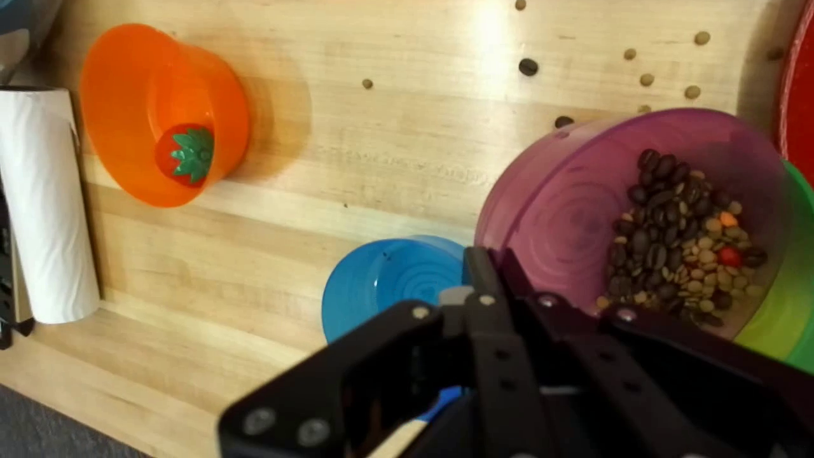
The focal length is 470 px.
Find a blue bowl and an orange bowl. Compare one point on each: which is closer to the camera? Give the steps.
Blue bowl: at (397, 269), depth ≈ 31.3 cm
Orange bowl: at (159, 86), depth ≈ 34.9 cm
Comparison: 31.3 < 34.9
Answer: blue bowl
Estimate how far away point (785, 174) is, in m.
0.17
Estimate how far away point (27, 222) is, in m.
0.39
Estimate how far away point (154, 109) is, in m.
0.35
